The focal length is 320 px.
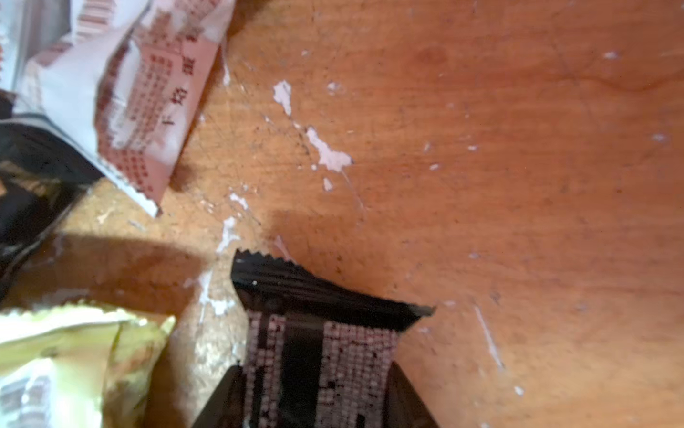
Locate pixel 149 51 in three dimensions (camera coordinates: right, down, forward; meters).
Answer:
(-0.046, -0.036, 0.071)

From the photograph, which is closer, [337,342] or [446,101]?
[337,342]

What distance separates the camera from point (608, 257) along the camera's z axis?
0.352 ft

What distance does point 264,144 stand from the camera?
98mm

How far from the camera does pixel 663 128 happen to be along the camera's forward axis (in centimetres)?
10.6

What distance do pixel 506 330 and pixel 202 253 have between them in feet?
0.32

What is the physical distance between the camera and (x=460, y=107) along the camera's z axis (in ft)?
0.33

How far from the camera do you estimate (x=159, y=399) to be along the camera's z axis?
0.10 meters

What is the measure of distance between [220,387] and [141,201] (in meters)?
0.05

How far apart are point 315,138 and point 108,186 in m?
0.07

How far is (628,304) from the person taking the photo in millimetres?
109

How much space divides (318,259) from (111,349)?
0.198ft

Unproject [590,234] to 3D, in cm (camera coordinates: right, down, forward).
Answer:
(7.5, 0.6, 10.7)

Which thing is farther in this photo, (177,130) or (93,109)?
(177,130)

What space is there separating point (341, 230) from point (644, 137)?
9.5cm

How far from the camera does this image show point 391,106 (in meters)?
0.10

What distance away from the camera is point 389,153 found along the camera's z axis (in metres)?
0.10

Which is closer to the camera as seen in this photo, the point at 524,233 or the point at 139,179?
the point at 139,179

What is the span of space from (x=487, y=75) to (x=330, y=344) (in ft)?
0.28

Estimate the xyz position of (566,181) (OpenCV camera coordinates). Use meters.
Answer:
(0.068, -0.009, 0.105)

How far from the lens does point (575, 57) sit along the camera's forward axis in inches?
4.02
